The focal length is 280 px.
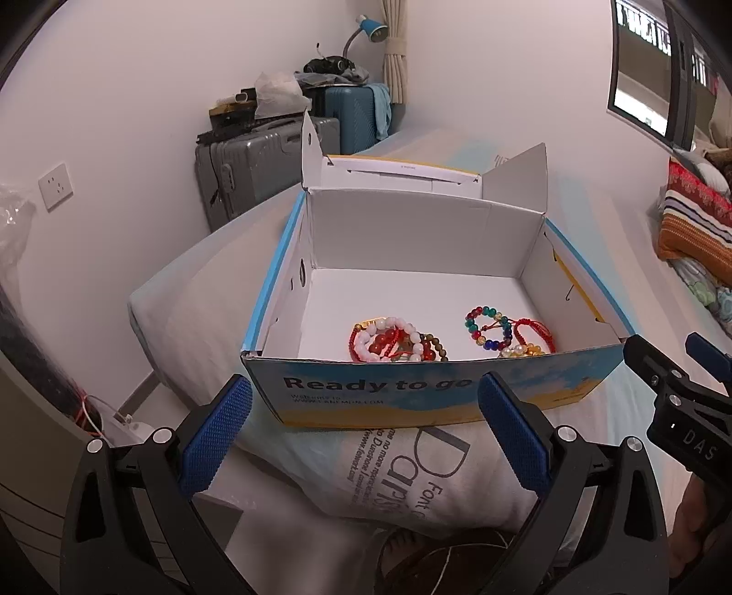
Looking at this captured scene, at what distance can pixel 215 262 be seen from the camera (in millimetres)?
393

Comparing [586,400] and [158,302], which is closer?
[586,400]

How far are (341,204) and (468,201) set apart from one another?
16.0cm

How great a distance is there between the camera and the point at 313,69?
79.4 cm

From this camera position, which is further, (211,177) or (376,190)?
(211,177)

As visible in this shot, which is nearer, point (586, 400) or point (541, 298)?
point (586, 400)

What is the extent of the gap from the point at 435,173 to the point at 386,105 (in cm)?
75.4

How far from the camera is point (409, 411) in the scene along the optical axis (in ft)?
0.688

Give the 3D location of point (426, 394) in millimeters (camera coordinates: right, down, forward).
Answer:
(44, 65, 187)

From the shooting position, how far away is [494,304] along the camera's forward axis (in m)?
0.359

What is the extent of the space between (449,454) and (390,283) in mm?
230

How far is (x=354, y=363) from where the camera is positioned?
0.157 meters

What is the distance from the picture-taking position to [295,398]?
0.190 metres

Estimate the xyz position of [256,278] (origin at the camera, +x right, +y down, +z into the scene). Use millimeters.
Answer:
(-147, -31, 367)

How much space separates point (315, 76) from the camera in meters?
0.762

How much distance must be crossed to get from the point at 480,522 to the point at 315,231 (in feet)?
1.286

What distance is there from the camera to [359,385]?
0.571 feet

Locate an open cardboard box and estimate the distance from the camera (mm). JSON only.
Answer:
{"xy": [426, 394], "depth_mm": 187}

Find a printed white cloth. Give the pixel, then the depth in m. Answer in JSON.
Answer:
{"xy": [412, 476], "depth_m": 0.221}
